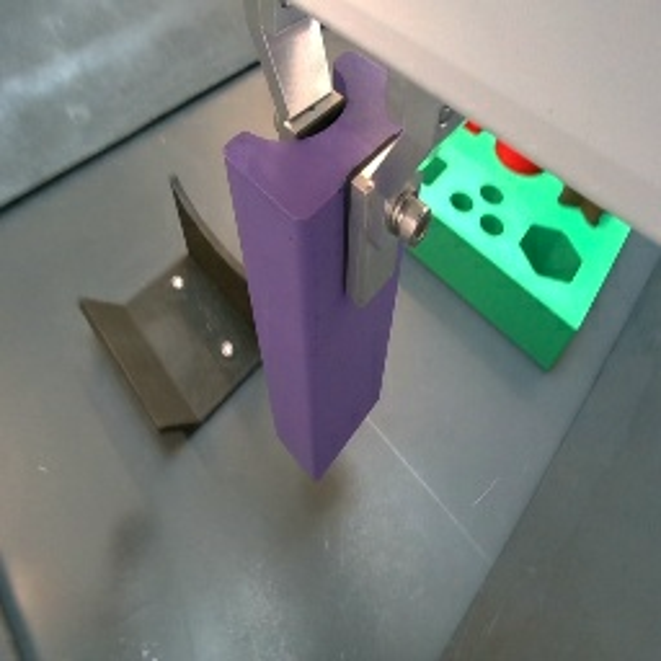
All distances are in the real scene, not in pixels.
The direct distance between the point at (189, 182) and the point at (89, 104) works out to 13.5 centimetres.
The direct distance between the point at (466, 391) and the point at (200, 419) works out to 22.1 centimetres.
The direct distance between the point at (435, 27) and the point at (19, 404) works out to 37.9 centimetres.
